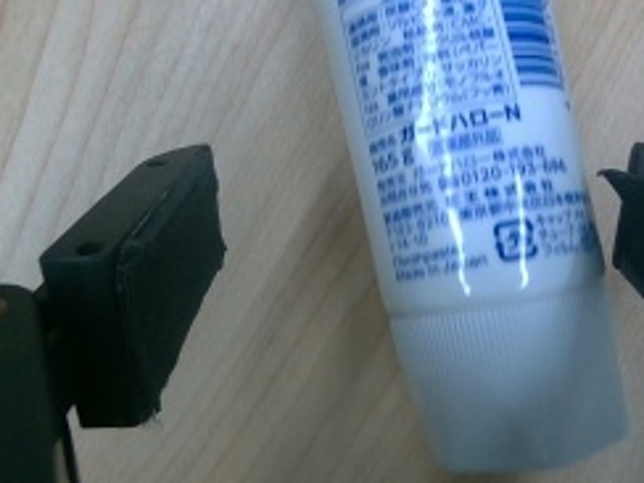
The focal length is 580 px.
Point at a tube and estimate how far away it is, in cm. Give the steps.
Position in the image: (465, 172)
Edge pixels: (359, 181), (577, 138)
Size in pixels = sqrt((577 - 359)^2 + (181 - 138)^2) = 222 px
Real size: about 3.7 cm
Distance = focal length * real size / size in pixels = 580 * 3.7 / 222 = 9.7 cm
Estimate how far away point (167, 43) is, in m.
0.13
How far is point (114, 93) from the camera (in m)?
0.13
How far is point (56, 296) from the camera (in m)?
0.07
